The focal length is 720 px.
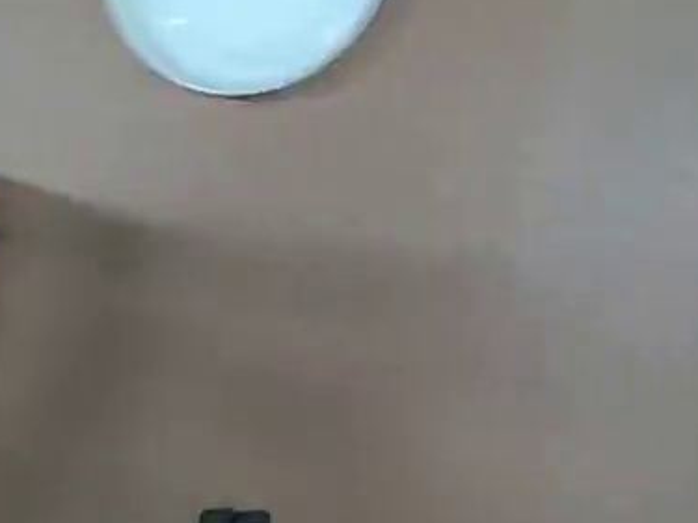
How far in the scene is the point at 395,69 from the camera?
1.376 ft

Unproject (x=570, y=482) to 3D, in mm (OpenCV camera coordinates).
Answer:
(122, 123, 408)

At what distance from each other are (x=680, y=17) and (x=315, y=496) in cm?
33.4

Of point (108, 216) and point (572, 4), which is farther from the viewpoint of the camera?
point (108, 216)

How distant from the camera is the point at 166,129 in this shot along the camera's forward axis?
45.2 centimetres

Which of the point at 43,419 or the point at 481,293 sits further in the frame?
the point at 43,419

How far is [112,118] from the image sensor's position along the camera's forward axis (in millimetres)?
459

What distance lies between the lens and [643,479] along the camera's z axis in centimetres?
40.1

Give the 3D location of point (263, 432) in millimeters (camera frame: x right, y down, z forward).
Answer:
(-54, 108, 447)

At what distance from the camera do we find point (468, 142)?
1.355 feet

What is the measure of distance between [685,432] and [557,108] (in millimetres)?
186

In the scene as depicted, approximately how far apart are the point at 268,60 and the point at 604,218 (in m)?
0.21

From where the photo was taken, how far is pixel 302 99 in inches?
17.00

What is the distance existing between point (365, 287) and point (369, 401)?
6.8 centimetres

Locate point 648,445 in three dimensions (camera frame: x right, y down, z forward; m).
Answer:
(0.160, 0.100, 0.400)

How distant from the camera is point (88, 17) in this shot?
45.9 cm

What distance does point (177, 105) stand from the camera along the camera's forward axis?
1.475 feet

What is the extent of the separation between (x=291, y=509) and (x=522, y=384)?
6.35 inches

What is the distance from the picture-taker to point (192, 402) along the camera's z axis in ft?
1.50

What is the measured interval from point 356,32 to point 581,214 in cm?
16.1
